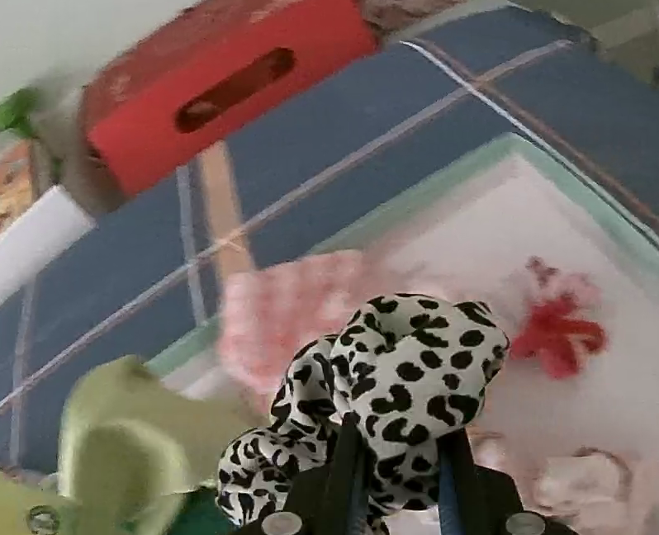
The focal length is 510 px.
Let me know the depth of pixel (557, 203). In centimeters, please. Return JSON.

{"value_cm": 24.4}

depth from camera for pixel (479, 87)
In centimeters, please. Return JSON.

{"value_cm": 34.3}

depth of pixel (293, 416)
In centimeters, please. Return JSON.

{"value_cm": 13.3}

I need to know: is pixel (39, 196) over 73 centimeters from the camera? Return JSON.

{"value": false}

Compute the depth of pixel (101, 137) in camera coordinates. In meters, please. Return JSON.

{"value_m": 0.516}

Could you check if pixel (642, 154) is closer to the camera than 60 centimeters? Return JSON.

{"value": true}

